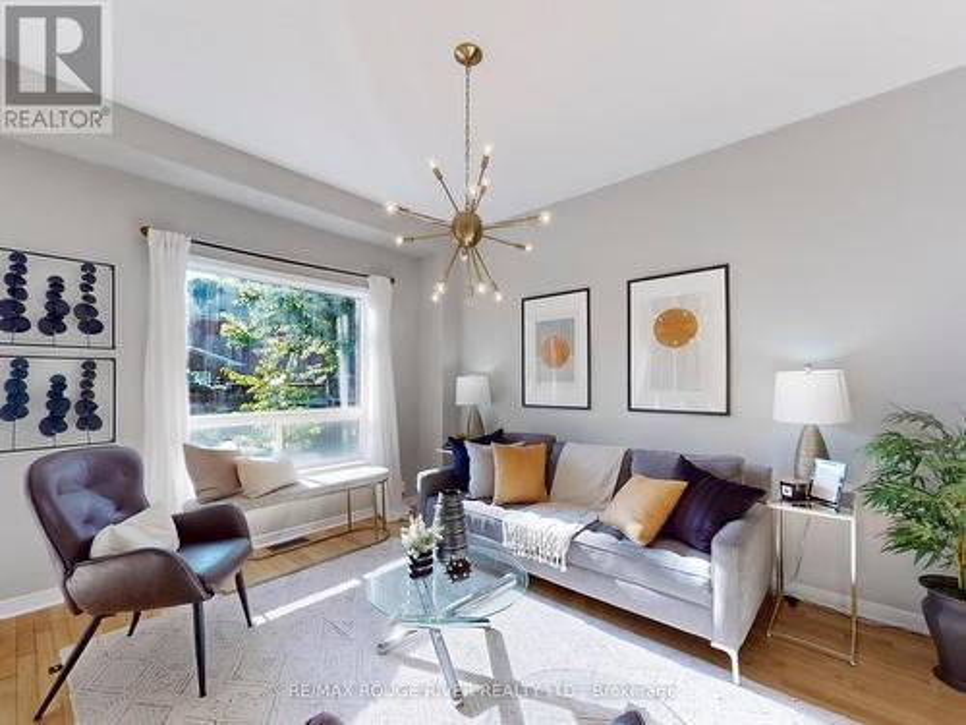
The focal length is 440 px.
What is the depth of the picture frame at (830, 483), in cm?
219.5
